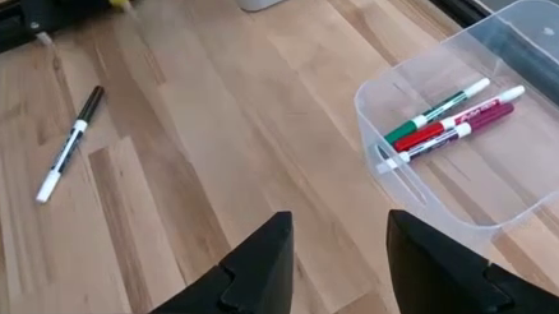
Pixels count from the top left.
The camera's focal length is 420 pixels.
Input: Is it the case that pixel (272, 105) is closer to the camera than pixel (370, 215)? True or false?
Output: false
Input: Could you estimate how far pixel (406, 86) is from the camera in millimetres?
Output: 388
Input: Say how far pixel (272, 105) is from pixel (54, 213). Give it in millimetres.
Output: 226
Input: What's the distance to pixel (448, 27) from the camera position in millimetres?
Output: 438
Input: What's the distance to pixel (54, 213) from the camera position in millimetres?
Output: 389
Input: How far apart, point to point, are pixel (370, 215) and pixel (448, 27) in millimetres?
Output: 241
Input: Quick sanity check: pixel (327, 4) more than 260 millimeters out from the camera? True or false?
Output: true
